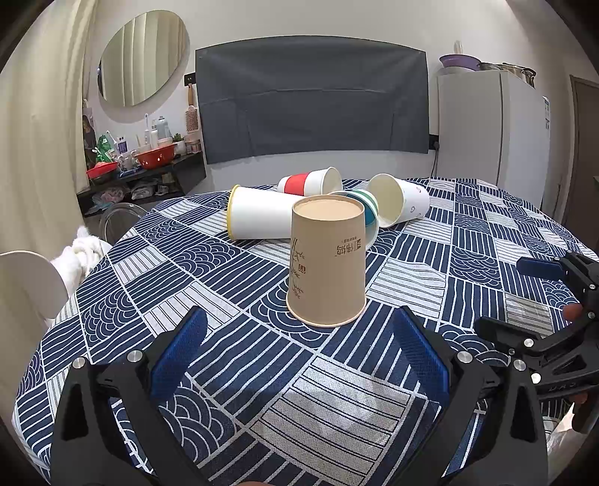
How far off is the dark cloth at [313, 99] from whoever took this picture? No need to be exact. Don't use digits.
Eighty-nine centimetres.
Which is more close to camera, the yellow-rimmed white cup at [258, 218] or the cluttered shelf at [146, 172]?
The yellow-rimmed white cup.
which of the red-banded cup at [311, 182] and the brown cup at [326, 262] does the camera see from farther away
The red-banded cup.
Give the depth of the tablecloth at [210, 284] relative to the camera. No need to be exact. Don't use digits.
Twenty-two centimetres.
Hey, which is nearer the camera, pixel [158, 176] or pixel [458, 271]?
Pixel [458, 271].
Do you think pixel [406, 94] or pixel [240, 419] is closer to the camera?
Pixel [240, 419].
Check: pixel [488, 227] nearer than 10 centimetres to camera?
No.
